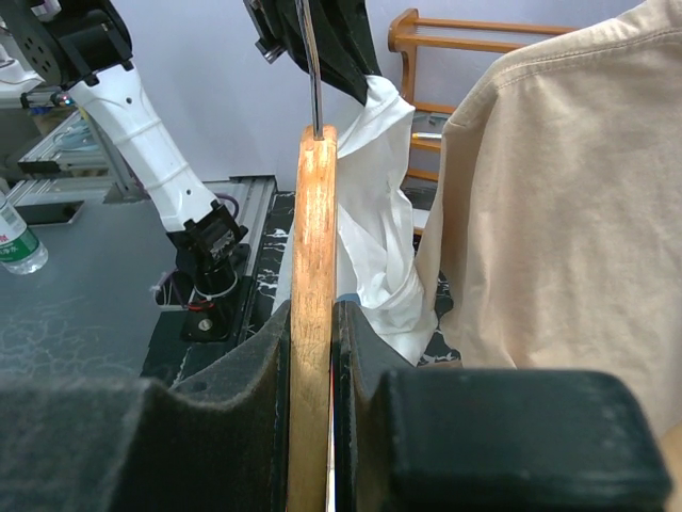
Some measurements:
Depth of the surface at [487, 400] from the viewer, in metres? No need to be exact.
0.03 metres
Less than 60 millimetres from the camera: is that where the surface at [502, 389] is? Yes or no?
yes
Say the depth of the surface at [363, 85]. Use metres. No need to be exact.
0.30 metres
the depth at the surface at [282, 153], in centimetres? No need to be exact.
84 centimetres
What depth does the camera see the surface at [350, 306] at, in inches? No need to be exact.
5 inches
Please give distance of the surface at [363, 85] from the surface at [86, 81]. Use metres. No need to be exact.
0.31 metres
